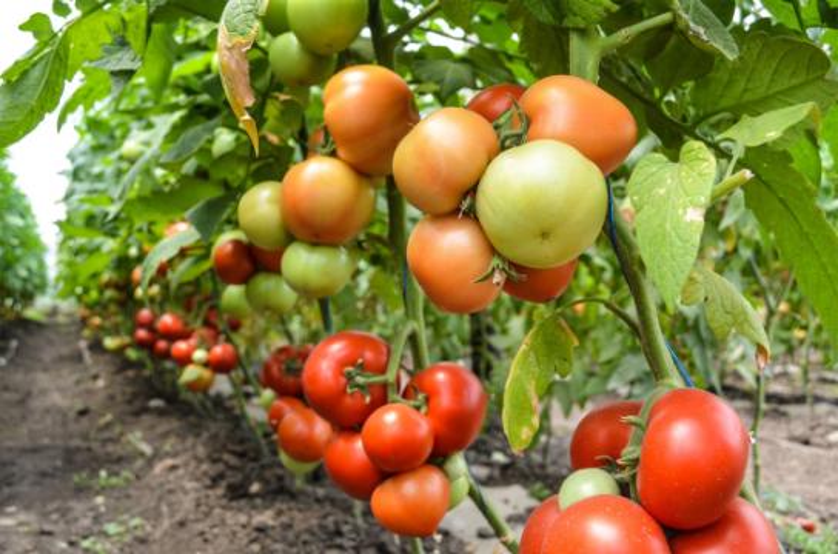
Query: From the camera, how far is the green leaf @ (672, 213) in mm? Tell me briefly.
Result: Along the camera's viewing axis, the green leaf @ (672, 213) is 591mm out.
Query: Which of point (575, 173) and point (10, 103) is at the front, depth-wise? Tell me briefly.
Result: Of point (575, 173) and point (10, 103), nearest the camera position is point (575, 173).
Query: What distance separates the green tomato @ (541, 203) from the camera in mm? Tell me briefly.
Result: The green tomato @ (541, 203) is at a depth of 628mm.
